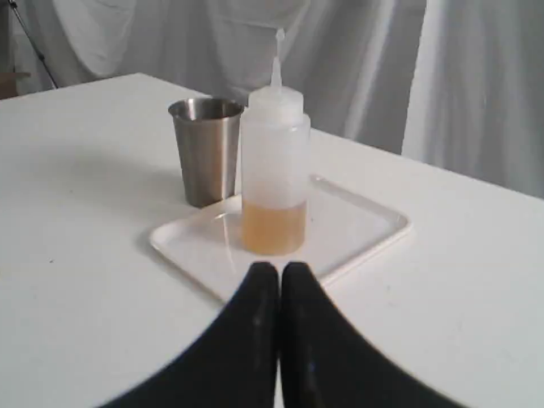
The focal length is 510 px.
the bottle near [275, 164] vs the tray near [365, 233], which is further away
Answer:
The tray is the more distant one.
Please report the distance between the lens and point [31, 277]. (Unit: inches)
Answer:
I'd estimate 19 in.
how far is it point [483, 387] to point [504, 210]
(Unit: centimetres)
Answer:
My estimate is 34 cm.
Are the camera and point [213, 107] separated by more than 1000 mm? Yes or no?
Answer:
no
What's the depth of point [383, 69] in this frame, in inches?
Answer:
Roughly 51 in.
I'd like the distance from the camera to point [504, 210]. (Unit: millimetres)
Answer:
Somewhere near 678 mm.
